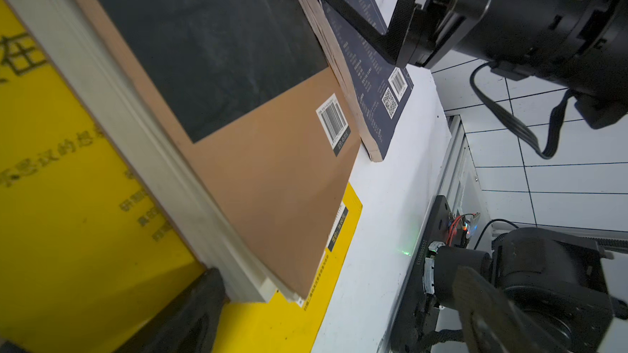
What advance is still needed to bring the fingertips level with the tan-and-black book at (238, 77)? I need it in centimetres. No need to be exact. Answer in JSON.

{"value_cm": 4}

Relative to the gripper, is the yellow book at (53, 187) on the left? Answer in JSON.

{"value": true}

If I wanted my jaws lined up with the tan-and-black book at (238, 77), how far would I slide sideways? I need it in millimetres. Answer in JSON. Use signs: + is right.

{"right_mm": -41}

